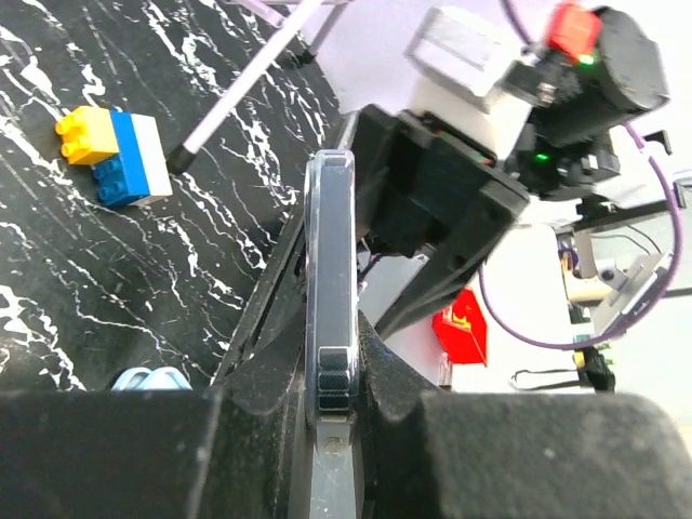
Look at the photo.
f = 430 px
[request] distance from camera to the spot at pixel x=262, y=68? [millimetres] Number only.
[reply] 355
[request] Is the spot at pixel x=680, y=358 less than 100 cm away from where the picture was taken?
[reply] no
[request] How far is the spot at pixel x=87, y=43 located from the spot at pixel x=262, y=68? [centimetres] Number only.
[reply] 13.8
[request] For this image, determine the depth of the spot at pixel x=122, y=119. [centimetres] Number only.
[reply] 31.2
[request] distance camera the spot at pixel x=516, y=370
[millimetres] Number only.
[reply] 2347
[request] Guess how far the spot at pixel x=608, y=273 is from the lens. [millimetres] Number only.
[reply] 872
